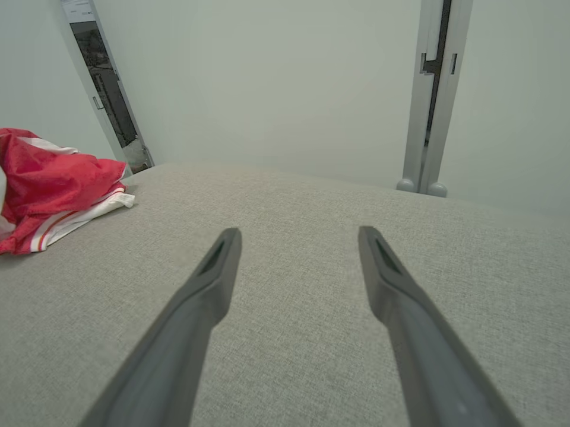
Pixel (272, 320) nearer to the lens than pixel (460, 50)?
yep
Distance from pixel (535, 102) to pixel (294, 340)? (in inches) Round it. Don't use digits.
twenty-three inches
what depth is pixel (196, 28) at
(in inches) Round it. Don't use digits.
thirty inches
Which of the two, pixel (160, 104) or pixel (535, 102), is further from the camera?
pixel (160, 104)
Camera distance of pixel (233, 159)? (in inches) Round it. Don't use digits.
thirty-seven inches
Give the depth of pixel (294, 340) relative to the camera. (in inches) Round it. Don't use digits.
nine inches
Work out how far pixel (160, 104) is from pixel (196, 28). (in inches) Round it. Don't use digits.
twelve inches
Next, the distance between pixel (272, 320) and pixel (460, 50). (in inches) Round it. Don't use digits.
twenty-two inches
